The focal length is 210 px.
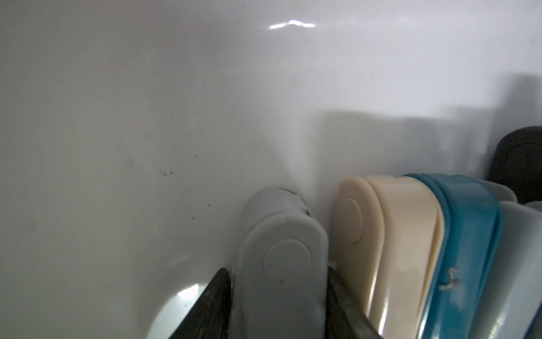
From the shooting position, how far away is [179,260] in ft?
0.298

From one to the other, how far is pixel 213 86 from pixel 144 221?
58 millimetres

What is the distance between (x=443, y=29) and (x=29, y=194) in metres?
0.162

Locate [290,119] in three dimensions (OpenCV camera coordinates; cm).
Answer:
(0.7, -1.8, 8.0)

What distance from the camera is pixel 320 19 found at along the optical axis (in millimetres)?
69

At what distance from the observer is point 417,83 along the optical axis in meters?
0.082

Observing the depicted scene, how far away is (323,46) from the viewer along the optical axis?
73 mm

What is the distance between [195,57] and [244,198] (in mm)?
52

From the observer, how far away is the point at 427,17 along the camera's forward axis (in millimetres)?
73

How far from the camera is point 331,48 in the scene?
73 mm

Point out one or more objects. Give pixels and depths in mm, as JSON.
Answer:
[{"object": "box", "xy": [105, 114], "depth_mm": 74}]

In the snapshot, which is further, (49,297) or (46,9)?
(49,297)

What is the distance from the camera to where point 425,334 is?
0.262 feet

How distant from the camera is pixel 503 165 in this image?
3.64 inches

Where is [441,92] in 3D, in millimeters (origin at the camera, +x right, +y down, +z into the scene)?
(71, -30, 85)

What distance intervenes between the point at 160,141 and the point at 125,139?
1.2 cm

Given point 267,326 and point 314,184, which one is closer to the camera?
point 267,326
